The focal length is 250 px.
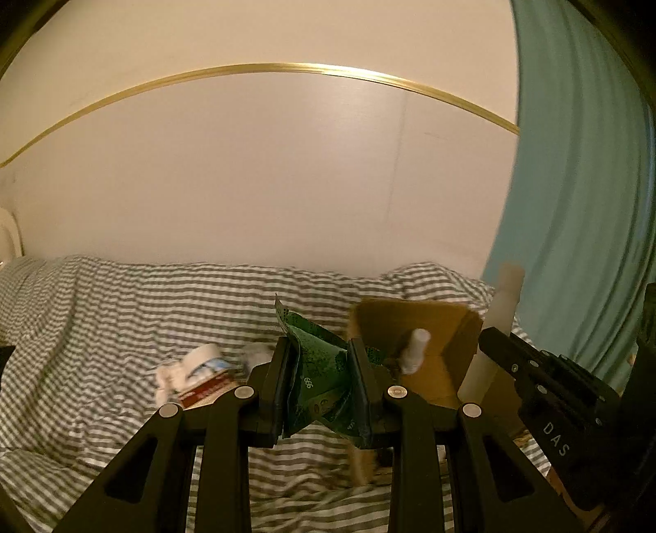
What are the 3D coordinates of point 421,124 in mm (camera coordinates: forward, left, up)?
(429, -210, 320)

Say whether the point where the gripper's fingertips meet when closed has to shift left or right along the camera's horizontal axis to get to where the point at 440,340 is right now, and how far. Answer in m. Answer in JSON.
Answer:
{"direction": "right", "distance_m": 0.218}

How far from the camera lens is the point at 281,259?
574mm

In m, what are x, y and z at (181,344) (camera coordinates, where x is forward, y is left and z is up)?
(0.438, 0.279, -0.134)

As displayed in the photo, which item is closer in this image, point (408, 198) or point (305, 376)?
point (305, 376)

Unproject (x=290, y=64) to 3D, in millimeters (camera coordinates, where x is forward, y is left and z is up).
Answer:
(353, 60, 409)

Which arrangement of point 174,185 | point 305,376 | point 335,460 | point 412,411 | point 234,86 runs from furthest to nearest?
point 174,185, point 234,86, point 335,460, point 305,376, point 412,411

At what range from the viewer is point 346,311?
48.1cm

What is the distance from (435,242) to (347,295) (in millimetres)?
251

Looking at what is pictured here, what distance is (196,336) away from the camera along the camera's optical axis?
45.1 cm

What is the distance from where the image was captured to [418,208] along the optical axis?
1.707 ft

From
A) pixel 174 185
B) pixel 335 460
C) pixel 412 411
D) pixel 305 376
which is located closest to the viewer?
pixel 412 411

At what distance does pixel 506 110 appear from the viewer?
13.69 inches

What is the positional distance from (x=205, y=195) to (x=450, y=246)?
569 millimetres

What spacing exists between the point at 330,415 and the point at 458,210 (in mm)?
547

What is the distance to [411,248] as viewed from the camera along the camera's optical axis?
1.860 ft

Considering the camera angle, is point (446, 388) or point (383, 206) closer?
point (446, 388)

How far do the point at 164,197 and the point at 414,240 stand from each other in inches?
23.18

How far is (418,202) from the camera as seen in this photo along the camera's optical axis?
0.514 m

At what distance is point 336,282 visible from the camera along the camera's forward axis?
0.522 metres

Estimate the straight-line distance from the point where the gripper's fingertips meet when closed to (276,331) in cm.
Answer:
35.5

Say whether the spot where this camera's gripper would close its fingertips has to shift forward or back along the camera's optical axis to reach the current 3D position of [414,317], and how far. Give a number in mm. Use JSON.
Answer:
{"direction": "forward", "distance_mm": 268}

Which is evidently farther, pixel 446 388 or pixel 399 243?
pixel 399 243

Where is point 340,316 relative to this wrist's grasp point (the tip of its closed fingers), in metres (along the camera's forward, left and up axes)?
(0.343, -0.035, -0.039)

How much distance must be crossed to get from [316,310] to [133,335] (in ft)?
1.290

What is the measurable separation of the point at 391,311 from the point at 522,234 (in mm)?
455

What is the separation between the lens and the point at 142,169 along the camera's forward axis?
1.423 ft
